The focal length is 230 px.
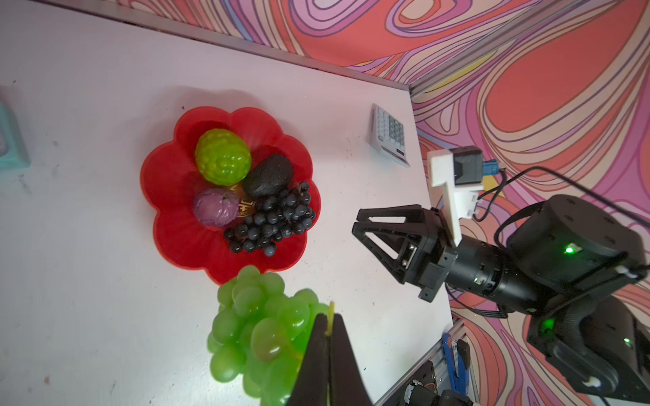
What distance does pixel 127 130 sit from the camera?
1.001 ft

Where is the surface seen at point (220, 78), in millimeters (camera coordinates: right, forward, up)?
(-176, 384, 193)

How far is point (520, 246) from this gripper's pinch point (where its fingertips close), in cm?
23.8

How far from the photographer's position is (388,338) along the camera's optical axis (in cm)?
53.5

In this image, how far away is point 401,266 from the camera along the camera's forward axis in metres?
0.246

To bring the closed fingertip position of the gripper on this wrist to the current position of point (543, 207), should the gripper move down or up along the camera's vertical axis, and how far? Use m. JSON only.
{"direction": "up", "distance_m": 0.044}

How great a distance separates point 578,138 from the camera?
48.6 cm

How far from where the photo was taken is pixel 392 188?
609 mm

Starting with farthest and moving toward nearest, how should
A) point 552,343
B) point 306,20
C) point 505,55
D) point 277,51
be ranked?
1. point 505,55
2. point 277,51
3. point 306,20
4. point 552,343

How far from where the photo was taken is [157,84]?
1.088 feet

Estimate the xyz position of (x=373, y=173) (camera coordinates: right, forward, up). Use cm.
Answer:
(12.1, 57.2, 6.3)

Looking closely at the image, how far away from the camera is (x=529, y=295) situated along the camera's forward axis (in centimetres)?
23.5

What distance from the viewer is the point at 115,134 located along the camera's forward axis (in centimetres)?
29.7

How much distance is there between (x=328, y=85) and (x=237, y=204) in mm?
345

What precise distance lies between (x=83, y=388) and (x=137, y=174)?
23.8cm

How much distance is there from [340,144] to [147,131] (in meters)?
0.351

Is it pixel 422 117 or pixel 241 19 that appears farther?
pixel 422 117

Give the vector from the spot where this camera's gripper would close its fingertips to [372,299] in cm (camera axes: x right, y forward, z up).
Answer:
(10.8, 42.4, -16.3)

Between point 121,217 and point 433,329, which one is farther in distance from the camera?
point 433,329

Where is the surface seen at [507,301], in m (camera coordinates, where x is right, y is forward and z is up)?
(0.196, 0.244, -0.102)

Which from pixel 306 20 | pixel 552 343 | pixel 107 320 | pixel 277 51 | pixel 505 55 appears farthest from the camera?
pixel 505 55

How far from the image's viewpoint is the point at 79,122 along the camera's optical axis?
0.916ft

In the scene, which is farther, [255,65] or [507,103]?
[507,103]

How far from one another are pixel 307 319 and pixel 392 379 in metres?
0.554

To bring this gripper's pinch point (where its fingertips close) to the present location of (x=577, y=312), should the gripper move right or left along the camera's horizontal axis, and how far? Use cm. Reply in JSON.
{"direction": "right", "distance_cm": 23.1}

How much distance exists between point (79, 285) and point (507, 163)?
33.31 inches

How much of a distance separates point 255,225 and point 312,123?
24.6 centimetres
